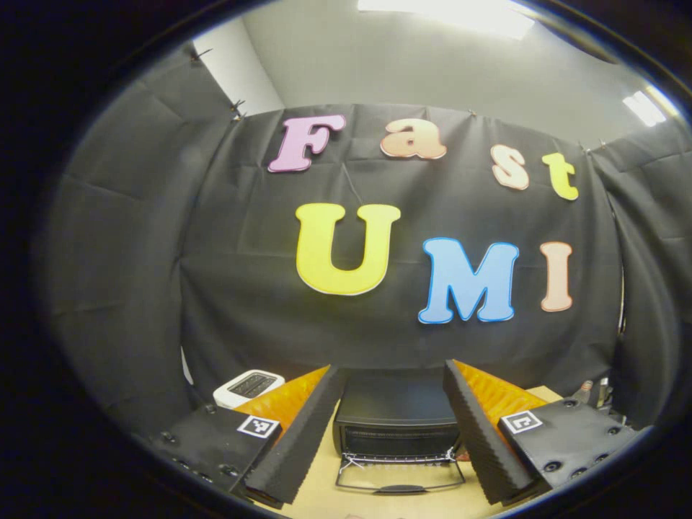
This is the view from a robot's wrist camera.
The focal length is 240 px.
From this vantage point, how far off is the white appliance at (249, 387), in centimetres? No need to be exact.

About 49 cm

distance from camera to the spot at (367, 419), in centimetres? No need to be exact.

About 35 cm

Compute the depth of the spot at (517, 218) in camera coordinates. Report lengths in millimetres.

About 666 mm

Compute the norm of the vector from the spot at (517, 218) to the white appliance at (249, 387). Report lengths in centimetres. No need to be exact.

About 108 cm

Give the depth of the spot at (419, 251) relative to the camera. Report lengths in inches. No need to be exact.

About 28 in

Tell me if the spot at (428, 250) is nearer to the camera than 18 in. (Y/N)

N

